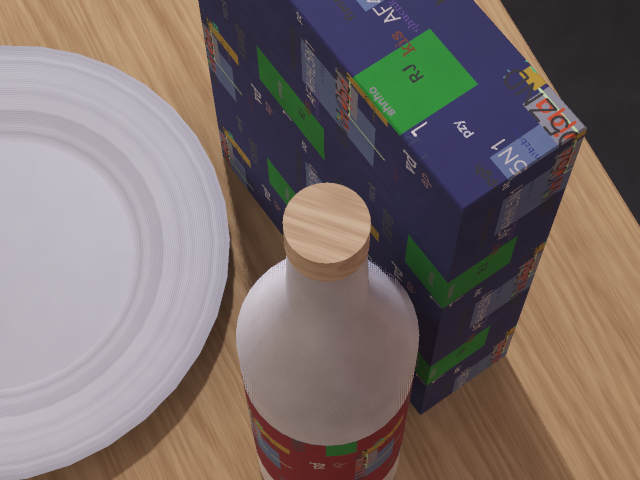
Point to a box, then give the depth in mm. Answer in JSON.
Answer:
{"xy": [408, 147], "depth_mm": 531}

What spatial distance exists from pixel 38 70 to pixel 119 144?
0.221ft

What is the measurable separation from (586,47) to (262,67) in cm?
117.6

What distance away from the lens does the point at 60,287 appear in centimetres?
79.4

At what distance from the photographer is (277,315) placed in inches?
21.66

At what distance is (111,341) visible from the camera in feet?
2.56

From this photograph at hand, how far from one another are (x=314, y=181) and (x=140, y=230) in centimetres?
16.2

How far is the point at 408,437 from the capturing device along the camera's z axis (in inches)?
30.06

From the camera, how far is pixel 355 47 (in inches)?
21.51

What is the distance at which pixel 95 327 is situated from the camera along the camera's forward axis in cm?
78.5

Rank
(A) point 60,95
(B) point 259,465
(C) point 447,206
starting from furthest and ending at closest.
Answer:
(A) point 60,95 > (B) point 259,465 > (C) point 447,206

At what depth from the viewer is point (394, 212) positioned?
1.951 feet

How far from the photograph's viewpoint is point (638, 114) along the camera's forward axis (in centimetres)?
171.7

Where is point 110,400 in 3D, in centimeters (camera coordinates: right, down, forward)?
(-11.2, 8.5, 75.8)

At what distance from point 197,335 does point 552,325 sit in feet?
0.64

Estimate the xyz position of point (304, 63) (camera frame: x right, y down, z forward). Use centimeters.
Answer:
(-0.6, -7.2, 58.5)

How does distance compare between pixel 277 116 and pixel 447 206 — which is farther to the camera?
pixel 277 116

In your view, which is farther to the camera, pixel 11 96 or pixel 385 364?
pixel 11 96
